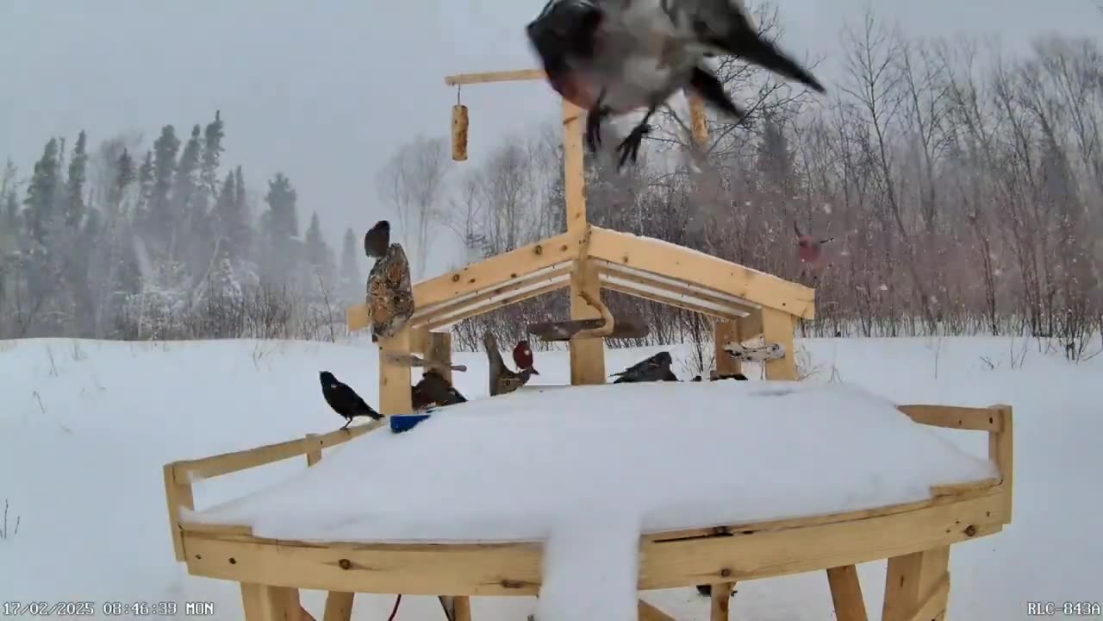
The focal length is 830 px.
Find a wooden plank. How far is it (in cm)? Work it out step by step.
Location: (526, 556)
Edge pixels: (196, 573), (1000, 523)
Size in pixels = √((1000 − 196)² + (573 − 523)²) = 806 px
Physical size ≈ 131.5 cm
Depth = focal length × physical size ÷ size in pixels = 830 × 131.5 ÷ 806 = 135.4 cm
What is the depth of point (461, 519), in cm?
132.8
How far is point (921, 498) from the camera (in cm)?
145.5
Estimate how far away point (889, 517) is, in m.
1.432
